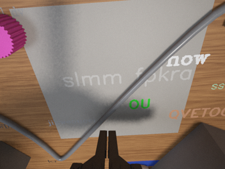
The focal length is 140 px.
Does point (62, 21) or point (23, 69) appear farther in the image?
point (23, 69)

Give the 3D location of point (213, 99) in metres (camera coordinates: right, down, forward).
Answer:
(0.106, 0.016, 0.151)

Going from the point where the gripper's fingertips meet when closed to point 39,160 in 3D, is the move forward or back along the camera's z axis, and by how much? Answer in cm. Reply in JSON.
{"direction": "forward", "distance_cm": 6.9}

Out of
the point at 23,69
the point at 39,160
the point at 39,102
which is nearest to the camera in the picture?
the point at 23,69

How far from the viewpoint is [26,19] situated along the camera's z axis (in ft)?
0.35

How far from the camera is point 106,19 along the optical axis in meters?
0.11

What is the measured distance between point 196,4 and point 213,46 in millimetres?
39

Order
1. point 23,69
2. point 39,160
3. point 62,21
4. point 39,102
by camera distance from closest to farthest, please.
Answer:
point 62,21 < point 23,69 < point 39,102 < point 39,160

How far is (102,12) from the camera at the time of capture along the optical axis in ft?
0.34

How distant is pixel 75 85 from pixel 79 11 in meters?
0.07

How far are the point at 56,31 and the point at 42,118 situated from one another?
3.96 inches

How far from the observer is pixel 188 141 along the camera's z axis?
17.5 cm

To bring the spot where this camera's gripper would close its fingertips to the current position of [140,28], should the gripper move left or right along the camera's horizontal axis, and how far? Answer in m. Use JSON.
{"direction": "right", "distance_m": 0.026}

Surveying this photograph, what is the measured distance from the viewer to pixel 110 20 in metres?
0.11

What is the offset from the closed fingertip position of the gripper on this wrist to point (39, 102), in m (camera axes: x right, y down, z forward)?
(-0.071, -0.030, 0.011)

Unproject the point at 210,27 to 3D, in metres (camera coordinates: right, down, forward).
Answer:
(0.076, -0.044, 0.112)

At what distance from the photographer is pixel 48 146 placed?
187mm

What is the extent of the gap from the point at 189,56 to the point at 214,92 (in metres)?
0.05

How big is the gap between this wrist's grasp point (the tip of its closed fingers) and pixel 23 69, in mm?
98

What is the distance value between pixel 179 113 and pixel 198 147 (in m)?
0.04

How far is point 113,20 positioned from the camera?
0.11 meters

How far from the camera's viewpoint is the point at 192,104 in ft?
0.51

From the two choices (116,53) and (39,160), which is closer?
(116,53)

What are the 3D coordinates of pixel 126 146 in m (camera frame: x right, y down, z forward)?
(0.019, 0.082, 0.192)

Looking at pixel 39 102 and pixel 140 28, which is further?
pixel 39 102

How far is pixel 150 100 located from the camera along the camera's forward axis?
0.15 meters

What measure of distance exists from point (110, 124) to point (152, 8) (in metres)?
0.12
